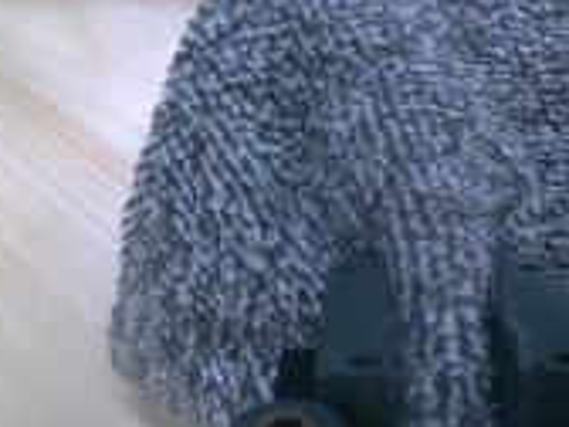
Operator: From this vantage point, how far off is point <147, 89>?
Robot: 171 millimeters
Operator: Quick one: depth of the grey cloth near <533, 83>?
Robot: 116 millimeters
Operator: I'd like the distance from the camera to point <364, 66>.
Robot: 110 millimeters
Operator: How far from the camera would you say point <69, 144> is?
Robot: 165 millimeters
